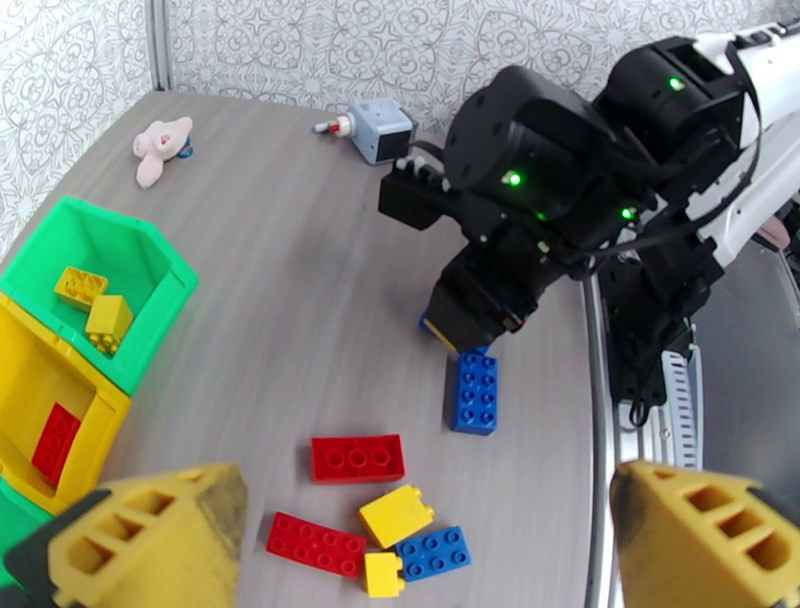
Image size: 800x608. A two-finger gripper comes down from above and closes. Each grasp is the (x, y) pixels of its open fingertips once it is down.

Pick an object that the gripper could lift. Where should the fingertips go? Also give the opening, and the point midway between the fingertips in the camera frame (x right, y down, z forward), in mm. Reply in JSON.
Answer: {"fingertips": [[299, 463], [413, 463]], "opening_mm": 84, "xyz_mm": [-45, 126, 281]}

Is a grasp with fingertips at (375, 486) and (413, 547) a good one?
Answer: Yes

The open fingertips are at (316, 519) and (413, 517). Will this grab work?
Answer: No

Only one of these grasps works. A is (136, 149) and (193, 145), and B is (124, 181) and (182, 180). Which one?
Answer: A

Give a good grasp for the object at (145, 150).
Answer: [[130, 157], [185, 157]]

